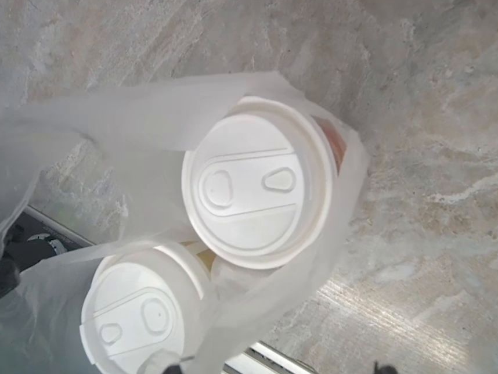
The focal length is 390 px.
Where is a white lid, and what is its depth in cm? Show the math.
Location: (259, 171)
Endpoints: (203, 242), (318, 129)
Size in pixels = √((318 - 203)² + (242 - 129)²) = 161 px
Physical size ≈ 8.8 cm
Depth = focal length · physical size / size in pixels = 390 · 8.8 / 161 = 21.3 cm
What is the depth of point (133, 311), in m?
0.225
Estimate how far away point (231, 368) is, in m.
0.417
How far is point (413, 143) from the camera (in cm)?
35.2
